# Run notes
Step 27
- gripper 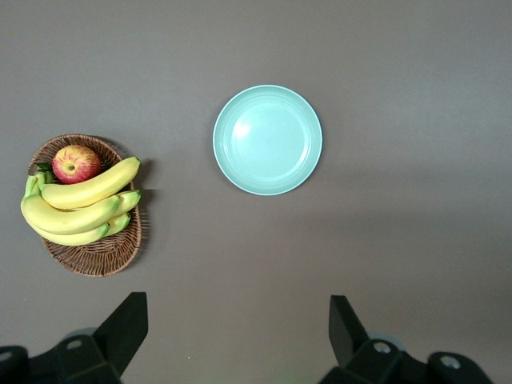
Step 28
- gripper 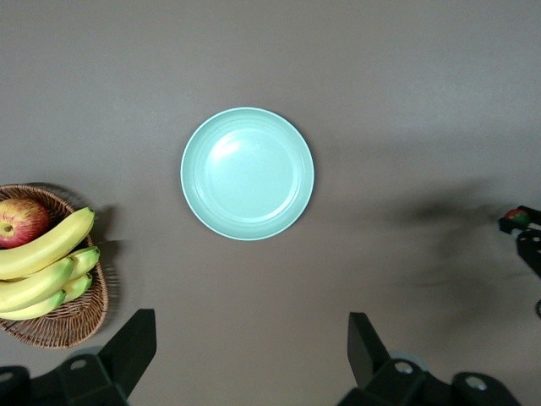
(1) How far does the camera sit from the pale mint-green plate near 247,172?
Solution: 50.4 centimetres
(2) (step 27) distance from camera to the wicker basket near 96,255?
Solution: 62.6 centimetres
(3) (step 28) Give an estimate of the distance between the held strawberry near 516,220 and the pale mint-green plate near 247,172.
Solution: 38.8 centimetres
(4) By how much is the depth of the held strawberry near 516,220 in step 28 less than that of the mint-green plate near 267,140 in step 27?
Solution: 13.0 centimetres
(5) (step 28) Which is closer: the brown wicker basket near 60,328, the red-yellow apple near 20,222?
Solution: The red-yellow apple
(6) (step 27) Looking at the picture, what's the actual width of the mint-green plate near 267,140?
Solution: 20.1 centimetres
